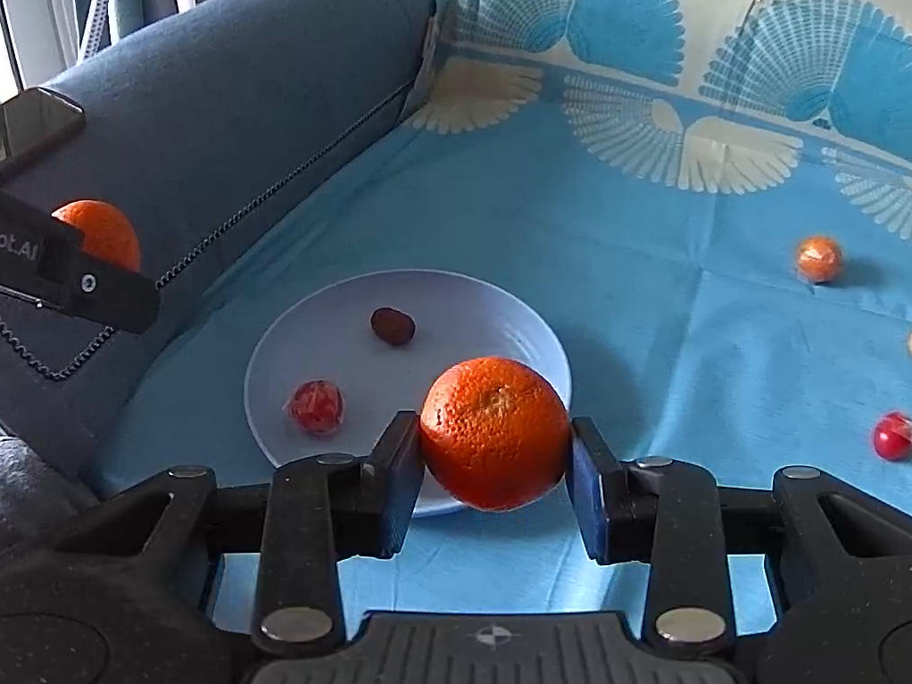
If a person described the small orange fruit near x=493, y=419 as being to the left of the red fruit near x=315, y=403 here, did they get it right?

no

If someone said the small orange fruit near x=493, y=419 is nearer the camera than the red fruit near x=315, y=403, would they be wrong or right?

right

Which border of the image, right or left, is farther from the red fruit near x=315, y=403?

right

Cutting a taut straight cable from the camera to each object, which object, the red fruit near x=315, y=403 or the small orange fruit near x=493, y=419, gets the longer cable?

the red fruit

